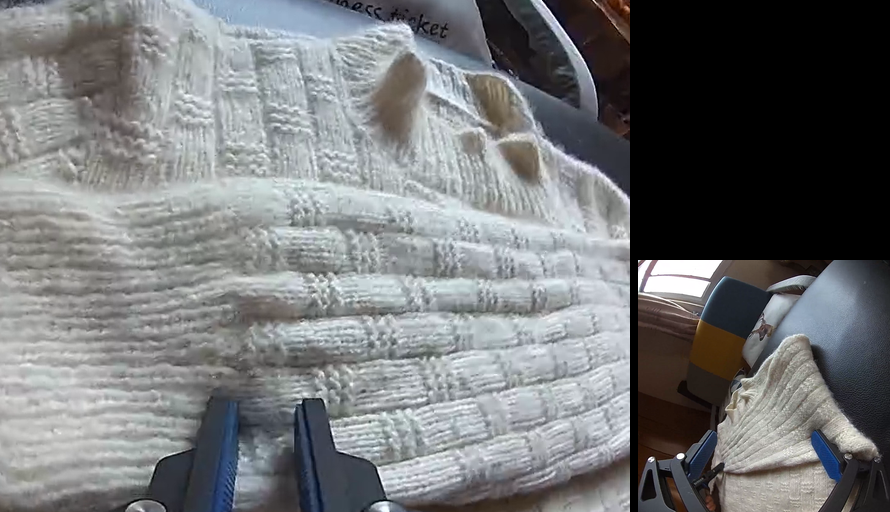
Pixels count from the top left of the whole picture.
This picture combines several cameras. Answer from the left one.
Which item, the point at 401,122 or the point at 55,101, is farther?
the point at 401,122

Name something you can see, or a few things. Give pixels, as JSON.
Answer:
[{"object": "cream knitted sweater", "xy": [192, 209]}]

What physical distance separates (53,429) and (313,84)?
0.527 ft

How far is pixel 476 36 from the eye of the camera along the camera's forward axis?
662 mm

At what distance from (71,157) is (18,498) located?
0.098 metres

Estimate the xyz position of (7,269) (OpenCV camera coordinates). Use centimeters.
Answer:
(-7.7, 0.3, 11.5)

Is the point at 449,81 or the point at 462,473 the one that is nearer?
the point at 462,473

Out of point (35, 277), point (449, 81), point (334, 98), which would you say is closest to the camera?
point (35, 277)

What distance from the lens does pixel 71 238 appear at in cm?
12.4

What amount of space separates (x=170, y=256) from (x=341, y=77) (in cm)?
12.2

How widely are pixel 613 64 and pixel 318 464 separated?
49.41 inches

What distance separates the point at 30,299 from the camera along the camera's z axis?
0.382ft

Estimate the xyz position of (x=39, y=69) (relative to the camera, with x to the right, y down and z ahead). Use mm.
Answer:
(-89, -63, 146)

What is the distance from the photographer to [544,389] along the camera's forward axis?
0.641ft

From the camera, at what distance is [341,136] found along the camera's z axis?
20.1cm

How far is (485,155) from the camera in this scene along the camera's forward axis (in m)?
0.253

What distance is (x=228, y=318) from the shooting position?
134 millimetres

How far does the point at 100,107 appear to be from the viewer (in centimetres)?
15.2
